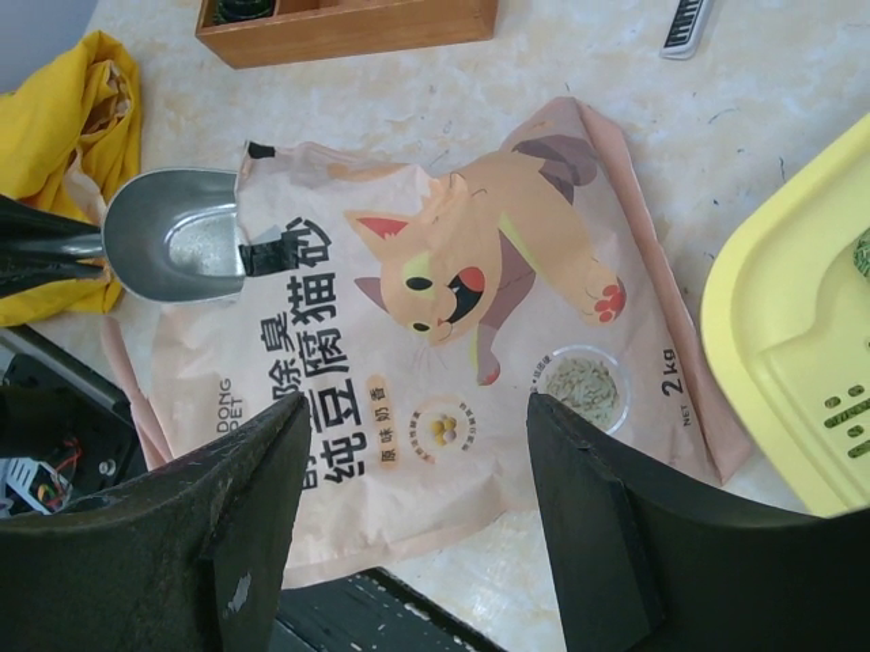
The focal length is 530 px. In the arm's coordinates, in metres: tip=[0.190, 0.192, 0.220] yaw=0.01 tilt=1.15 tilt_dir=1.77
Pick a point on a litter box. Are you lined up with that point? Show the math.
Litter box: at (786, 295)
Spot straight below the gripper: (549, 436)
Offset right in the picture ~ 0.116 m
Offset up in the picture ~ 0.050 m
Picture right, in the arm's axes = (cos(yaw), sin(yaw)) = (cos(0.01), sin(0.01)) = (1.000, 0.010)
Picture up, in the arm's axes = (-sin(yaw), cos(yaw)) = (-0.010, 1.000)
Move = offset right * picture right + offset up * picture up = 0.116 * (1.000, 0.010) + 0.050 * (-0.010, 1.000) = (0.116, 0.051) m
New position = tip + move = (0.190, 0.192) + (0.116, 0.051) = (0.306, 0.243) m
Length of the move = sqrt(0.116**2 + 0.051**2) = 0.127 m
Lined up (within 0.02 m)? 0.127 >= 0.02, so no
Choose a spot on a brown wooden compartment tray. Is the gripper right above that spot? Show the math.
Brown wooden compartment tray: at (306, 30)
Spot straight below the gripper: (549, 436)
Offset right in the picture ~ -0.173 m
Offset up in the picture ~ 0.324 m
Picture right, in the arm's axes = (cos(yaw), sin(yaw)) = (cos(0.01), sin(0.01)) = (1.000, 0.010)
Picture up, in the arm's axes = (-sin(yaw), cos(yaw)) = (-0.010, 1.000)
Move = offset right * picture right + offset up * picture up = -0.173 * (1.000, 0.010) + 0.324 * (-0.010, 1.000) = (-0.176, 0.322) m
New position = tip + move = (0.190, 0.192) + (-0.176, 0.322) = (0.014, 0.514) m
Length of the move = sqrt((-0.176)**2 + 0.322**2) = 0.367 m
Lined up (within 0.02 m)? 0.367 >= 0.02, so no
